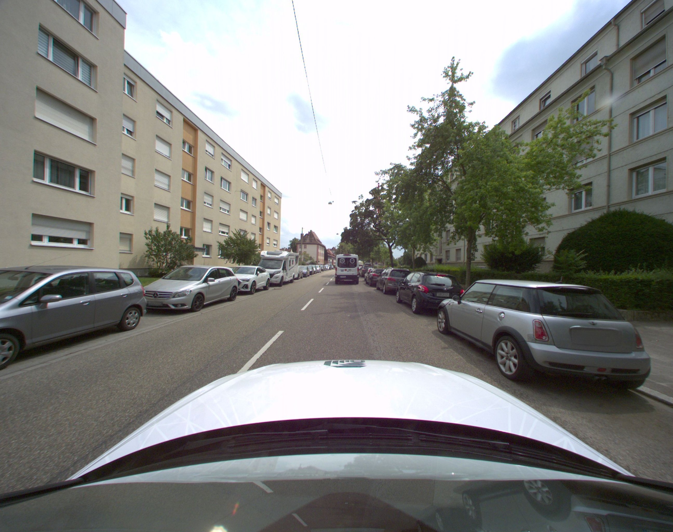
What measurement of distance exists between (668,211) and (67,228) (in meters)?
29.2

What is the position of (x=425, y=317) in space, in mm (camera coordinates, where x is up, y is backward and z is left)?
(-1648, -7885, -2648)

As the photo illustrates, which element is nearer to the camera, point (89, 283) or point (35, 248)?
point (89, 283)

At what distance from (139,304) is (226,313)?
2.40 m

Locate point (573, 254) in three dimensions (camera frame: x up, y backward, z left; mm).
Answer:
(365, -9433, -8716)

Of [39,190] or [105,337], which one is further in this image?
[39,190]

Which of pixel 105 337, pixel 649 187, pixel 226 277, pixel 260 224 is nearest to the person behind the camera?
pixel 105 337

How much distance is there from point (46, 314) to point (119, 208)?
13816mm

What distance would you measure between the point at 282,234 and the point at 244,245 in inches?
1047

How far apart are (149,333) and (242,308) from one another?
360cm

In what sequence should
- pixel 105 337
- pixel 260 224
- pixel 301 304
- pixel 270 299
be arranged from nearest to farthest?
pixel 105 337, pixel 301 304, pixel 270 299, pixel 260 224

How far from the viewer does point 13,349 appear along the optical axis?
12.8ft

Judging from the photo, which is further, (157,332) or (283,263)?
(283,263)

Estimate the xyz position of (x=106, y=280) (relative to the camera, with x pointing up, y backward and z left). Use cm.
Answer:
(-38, -619, 577)

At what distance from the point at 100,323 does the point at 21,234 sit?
10.2 meters

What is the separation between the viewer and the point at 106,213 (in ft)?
46.4

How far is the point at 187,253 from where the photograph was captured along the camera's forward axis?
21124mm

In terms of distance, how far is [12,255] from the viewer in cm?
1036

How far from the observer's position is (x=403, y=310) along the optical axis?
29.9 feet

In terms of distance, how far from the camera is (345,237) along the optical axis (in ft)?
124

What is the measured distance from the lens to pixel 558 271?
35.6 ft

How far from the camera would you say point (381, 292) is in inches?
621

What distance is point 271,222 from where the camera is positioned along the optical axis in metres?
47.3
